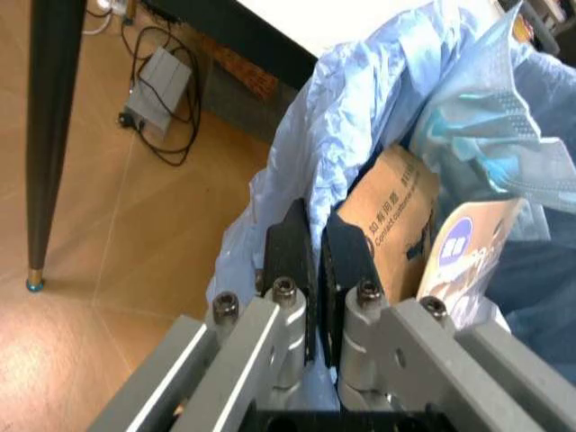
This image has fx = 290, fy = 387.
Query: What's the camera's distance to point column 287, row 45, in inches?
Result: 10 inches
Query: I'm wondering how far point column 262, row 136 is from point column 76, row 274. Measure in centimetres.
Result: 73 centimetres
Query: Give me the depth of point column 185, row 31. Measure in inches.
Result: 46 inches
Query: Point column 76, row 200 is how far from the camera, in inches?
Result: 31 inches
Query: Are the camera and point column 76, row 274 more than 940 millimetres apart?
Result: No
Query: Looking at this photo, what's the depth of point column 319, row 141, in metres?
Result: 0.13 metres
